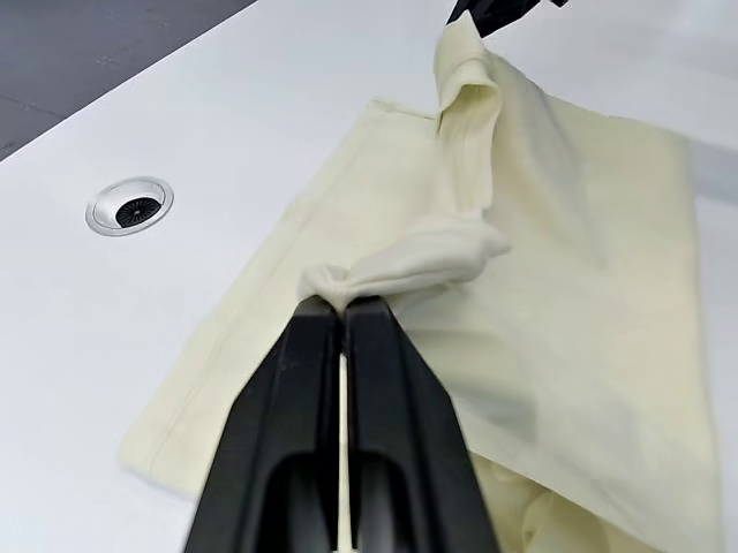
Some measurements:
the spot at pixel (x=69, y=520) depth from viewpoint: 15.4cm
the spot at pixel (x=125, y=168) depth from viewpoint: 29.6cm
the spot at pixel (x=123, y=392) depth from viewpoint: 18.6cm
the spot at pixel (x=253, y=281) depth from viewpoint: 22.6cm
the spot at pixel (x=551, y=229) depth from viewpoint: 21.8cm
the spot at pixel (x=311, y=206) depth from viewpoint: 26.4cm
